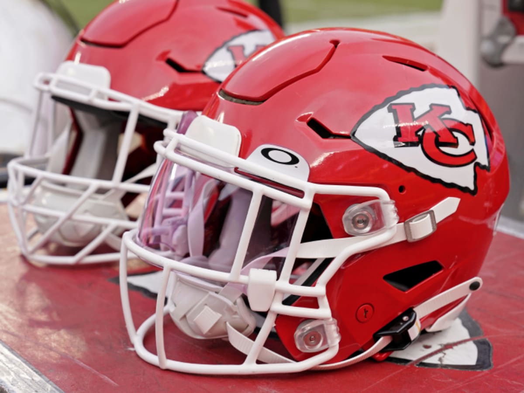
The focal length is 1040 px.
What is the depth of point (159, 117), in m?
0.980
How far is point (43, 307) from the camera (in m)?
0.922
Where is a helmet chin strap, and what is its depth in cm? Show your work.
Location: (228, 300)
Edges: (172, 296), (480, 279)
Span in the image = √((480 − 172)² + (296 − 279)²) = 308 px
Real span ≈ 23.7 cm
Depth = focal length × real span / span in the image = 1040 × 23.7 / 308 = 80.0 cm
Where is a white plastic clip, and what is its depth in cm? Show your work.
Location: (420, 225)
Edges: (405, 236), (434, 215)
Span in the image = √((434 − 405)² + (236 − 215)²) = 36 px
Real span ≈ 2.6 cm
Depth = focal length × real span / span in the image = 1040 × 2.6 / 36 = 75.1 cm
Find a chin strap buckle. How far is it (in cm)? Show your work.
Location: (401, 331)
Edges: (382, 349), (417, 317)
Span in the image = √((417 − 382)² + (349 − 317)²) = 47 px
Real span ≈ 3.8 cm
Depth = focal length × real span / span in the image = 1040 × 3.8 / 47 = 84.1 cm
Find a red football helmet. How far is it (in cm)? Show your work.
Location: (322, 204)
Edges: (130, 335), (479, 97)
Span in the image = √((479 − 130)² + (335 − 97)²) = 422 px
Real span ≈ 32.0 cm
Depth = focal length × real span / span in the image = 1040 × 32.0 / 422 = 78.9 cm
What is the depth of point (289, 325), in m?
0.789
